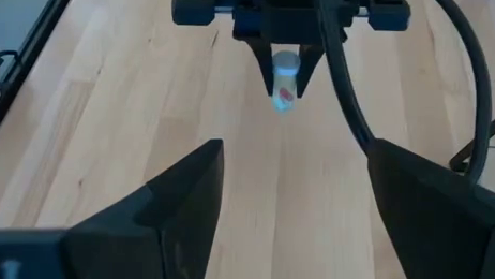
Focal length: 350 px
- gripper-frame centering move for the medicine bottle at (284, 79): 1 centimeter right; 5 centimeters down
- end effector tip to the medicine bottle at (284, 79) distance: 21 centimeters
